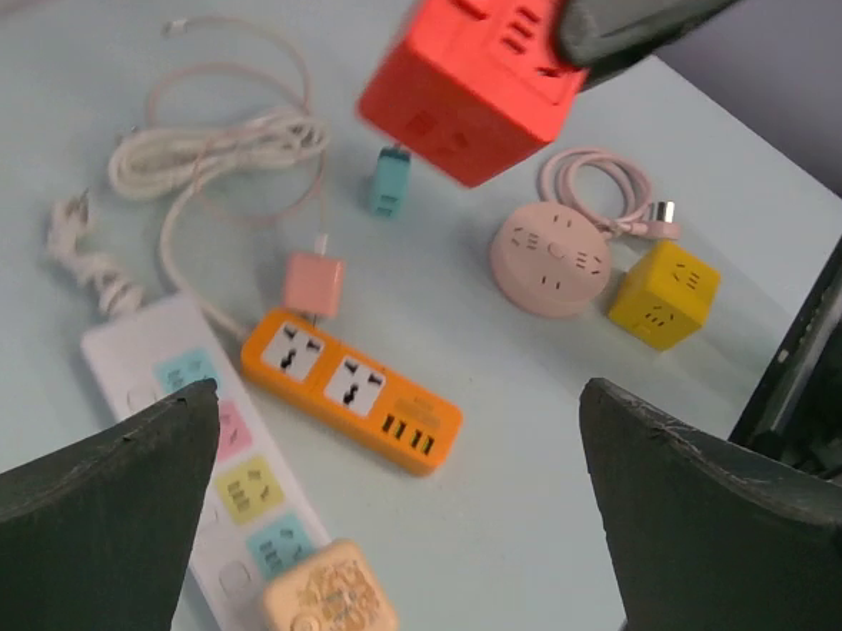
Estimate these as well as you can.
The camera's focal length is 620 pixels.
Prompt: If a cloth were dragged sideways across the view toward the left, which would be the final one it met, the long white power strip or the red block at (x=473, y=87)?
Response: The long white power strip.

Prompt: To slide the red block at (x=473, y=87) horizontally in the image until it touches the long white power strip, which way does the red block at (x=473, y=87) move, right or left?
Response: Left.

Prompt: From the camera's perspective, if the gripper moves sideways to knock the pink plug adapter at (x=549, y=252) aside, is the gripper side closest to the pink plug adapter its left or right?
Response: Right.

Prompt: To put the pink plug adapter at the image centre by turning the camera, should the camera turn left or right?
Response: Right.

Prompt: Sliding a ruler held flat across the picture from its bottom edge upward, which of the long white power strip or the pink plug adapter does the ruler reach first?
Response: The long white power strip.

